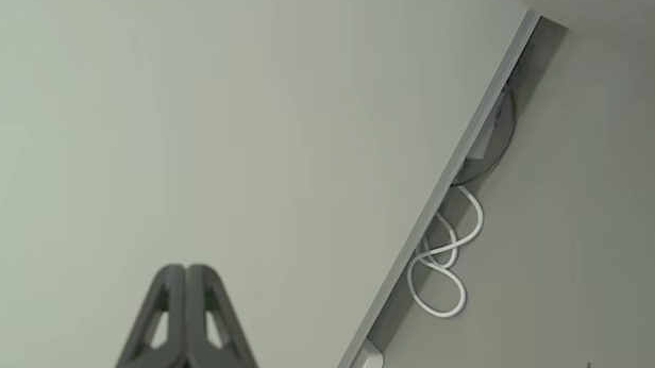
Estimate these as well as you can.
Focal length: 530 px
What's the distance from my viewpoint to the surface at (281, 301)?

About 849 mm

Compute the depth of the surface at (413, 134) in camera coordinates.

About 787 mm

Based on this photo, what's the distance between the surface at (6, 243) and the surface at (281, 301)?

About 442 mm

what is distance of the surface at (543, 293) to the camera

About 701 mm

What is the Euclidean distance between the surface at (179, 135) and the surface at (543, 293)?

About 500 mm

